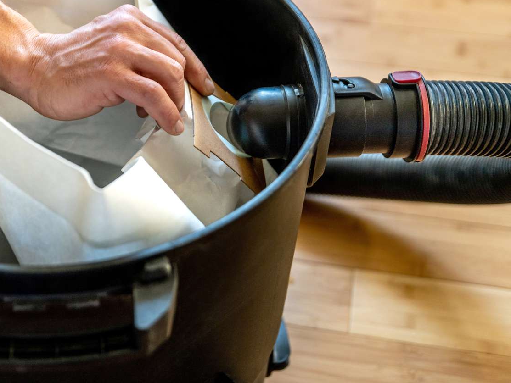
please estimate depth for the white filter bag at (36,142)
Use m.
0.892m
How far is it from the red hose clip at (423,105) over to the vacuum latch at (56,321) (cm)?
38.4cm
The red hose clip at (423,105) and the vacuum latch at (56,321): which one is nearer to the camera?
the vacuum latch
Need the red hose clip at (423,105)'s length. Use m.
0.076m
